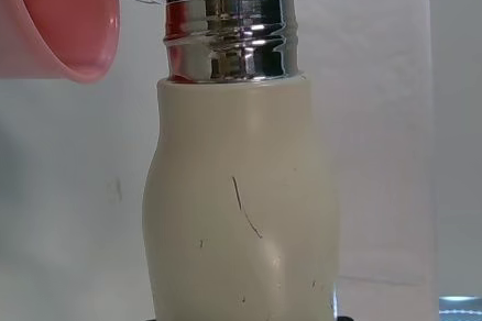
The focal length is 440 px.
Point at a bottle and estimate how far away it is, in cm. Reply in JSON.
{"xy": [241, 224], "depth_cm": 12.5}
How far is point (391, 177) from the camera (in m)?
0.522
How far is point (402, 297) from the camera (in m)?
0.528
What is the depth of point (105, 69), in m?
0.155
